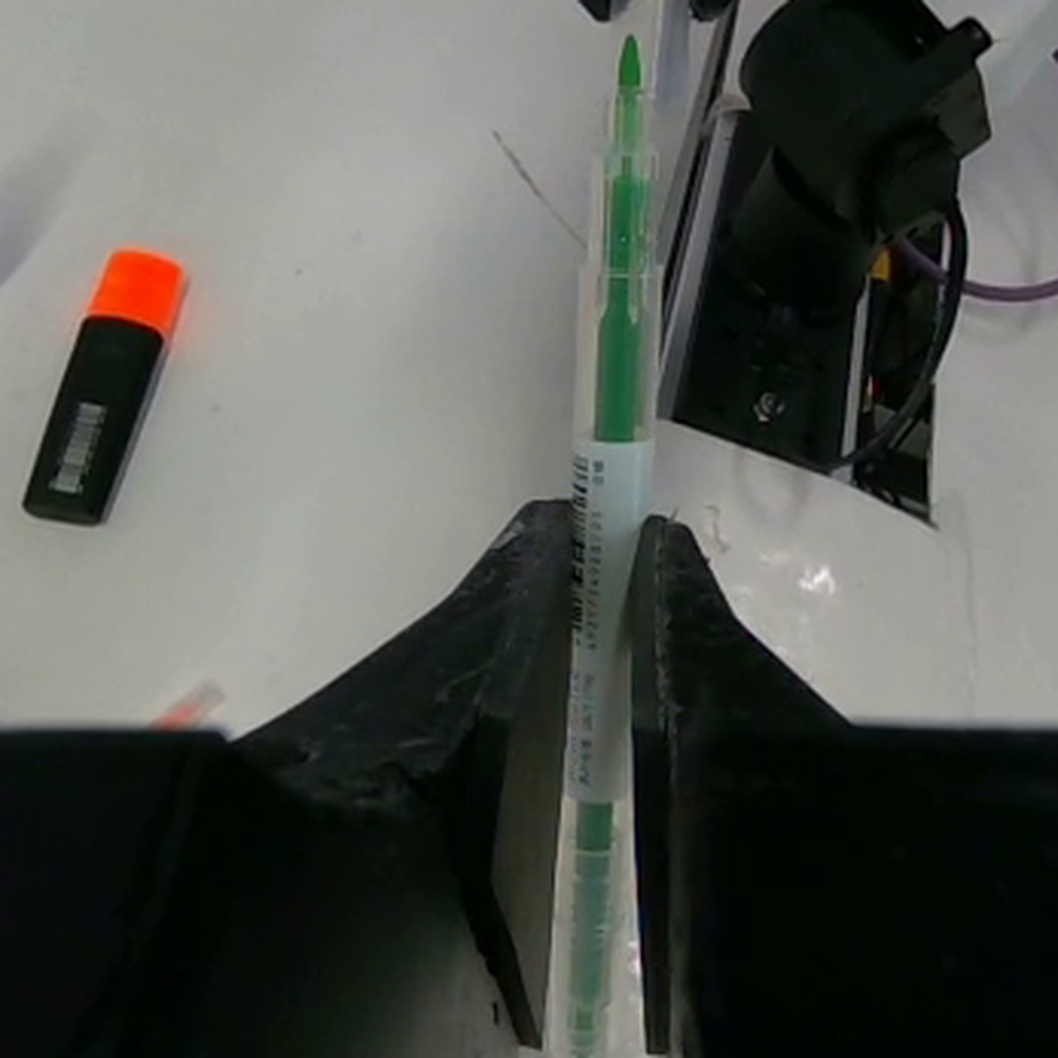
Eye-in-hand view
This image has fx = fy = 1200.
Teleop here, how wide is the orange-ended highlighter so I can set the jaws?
27 mm
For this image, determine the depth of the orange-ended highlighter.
414 mm
